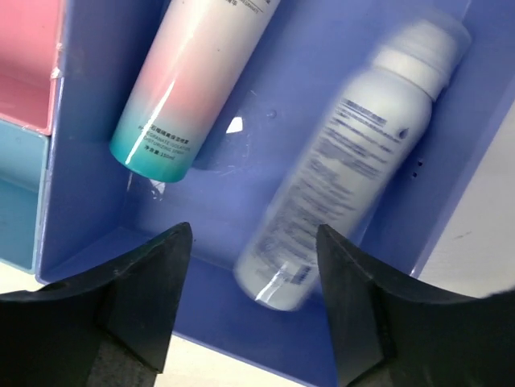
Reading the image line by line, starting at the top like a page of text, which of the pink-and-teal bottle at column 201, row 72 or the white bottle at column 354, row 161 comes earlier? The pink-and-teal bottle
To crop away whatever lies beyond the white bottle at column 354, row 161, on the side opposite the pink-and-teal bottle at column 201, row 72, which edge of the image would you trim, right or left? Right
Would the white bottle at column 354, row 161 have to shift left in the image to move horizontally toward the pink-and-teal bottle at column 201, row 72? Yes
